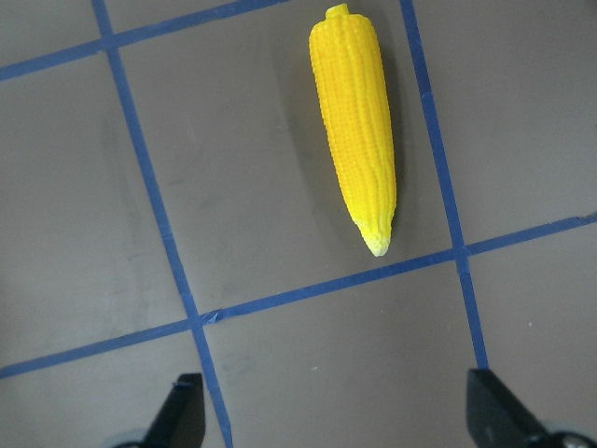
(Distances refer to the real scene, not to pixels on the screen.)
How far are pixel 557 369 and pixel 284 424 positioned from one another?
0.26 meters

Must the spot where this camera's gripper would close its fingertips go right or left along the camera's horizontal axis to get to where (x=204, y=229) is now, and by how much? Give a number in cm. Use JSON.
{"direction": "left", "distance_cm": 9.2}

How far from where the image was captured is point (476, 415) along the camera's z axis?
0.453ft

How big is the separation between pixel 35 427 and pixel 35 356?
0.07m

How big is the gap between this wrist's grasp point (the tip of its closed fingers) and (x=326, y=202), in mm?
218

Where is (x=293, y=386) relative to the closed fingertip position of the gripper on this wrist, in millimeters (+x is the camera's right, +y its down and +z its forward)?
(-18, 87, 229)

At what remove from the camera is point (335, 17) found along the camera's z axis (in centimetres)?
30.6

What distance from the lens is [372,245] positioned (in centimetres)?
34.3

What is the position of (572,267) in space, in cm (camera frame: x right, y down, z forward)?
(24.0, 3.7, 38.0)

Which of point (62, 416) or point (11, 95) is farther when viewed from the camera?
point (62, 416)

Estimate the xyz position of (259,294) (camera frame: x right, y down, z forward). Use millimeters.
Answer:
(-35, 60, 375)

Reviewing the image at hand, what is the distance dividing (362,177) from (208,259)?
0.15 metres

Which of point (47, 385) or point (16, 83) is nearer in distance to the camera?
point (16, 83)

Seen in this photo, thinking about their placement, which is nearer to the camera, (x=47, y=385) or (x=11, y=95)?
(x=11, y=95)

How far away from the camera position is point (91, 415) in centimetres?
38.8

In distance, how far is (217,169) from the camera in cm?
35.8

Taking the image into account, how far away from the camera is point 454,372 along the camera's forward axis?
0.39 m

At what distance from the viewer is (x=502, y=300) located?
1.255 feet

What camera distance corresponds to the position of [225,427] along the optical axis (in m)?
0.39

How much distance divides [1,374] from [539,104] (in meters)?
0.52

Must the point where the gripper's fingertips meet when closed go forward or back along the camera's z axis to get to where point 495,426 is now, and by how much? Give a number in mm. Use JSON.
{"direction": "back", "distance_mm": 37}

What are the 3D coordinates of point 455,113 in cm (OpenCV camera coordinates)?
(12.8, -9.2, 35.6)

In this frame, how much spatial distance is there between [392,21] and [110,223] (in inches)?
11.13

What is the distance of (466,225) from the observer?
1.216 ft

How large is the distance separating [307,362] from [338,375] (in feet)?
0.10
